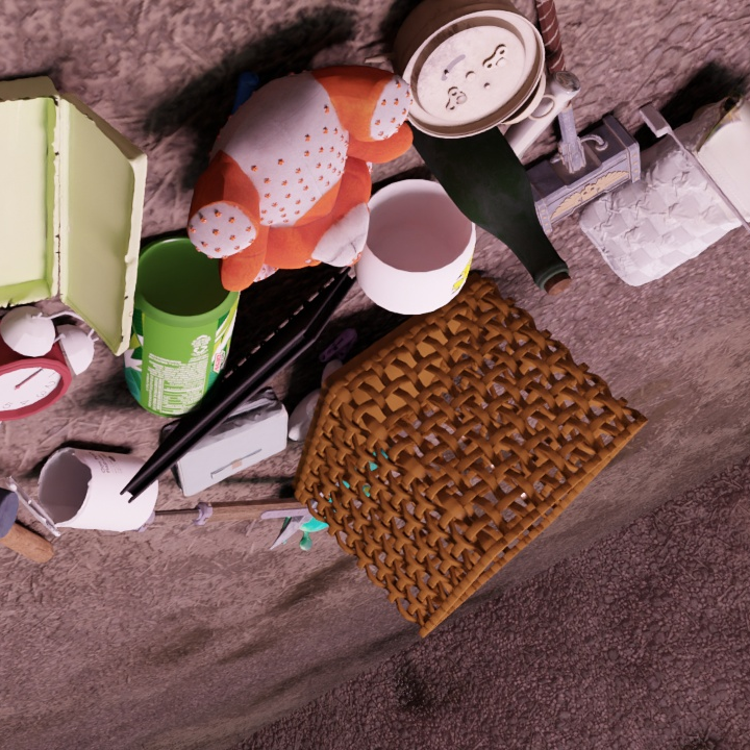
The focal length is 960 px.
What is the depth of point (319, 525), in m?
1.217
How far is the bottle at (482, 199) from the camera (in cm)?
66.4
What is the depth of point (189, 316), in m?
0.700
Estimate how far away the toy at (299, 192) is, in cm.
64.0
